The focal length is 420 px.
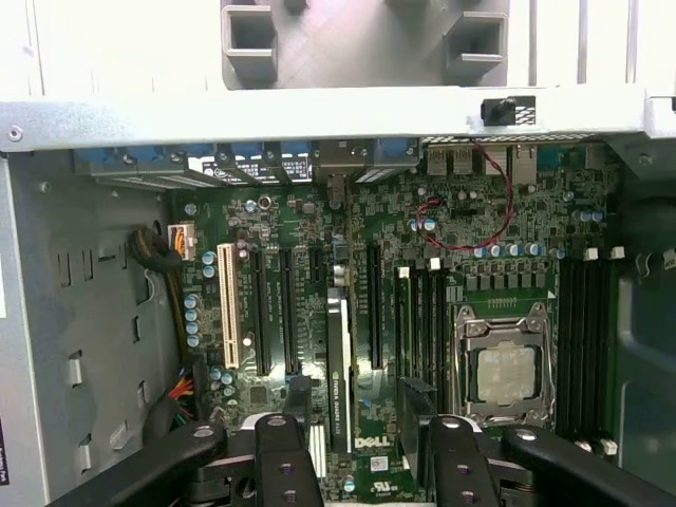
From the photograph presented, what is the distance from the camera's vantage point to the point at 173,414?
9.78 inches

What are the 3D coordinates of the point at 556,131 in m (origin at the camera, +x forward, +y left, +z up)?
(0.147, -0.078, 0.045)

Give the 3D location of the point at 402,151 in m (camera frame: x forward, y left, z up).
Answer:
(0.182, -0.029, 0.047)

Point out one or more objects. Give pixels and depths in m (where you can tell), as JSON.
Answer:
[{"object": "CPU socket", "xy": [506, 371], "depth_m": 0.305}, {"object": "case", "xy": [63, 316], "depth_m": 0.168}, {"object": "gpu", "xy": [339, 360]}, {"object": "motherboard", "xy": [475, 265], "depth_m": 0.302}]

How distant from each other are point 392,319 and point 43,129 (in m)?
0.23

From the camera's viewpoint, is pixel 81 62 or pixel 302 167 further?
pixel 81 62

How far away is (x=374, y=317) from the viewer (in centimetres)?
29.8

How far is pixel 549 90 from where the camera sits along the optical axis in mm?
145

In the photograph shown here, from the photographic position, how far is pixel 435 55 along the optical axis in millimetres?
303

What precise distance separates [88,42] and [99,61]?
15 mm

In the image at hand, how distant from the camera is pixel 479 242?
30.0cm

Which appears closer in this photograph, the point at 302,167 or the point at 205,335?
the point at 302,167

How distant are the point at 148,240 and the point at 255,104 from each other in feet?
0.41

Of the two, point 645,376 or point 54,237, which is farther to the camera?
point 645,376

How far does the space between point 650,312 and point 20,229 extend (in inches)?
14.27

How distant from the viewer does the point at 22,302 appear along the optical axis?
145mm

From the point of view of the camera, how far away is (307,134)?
141mm

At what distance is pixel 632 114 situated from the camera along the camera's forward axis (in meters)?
0.15
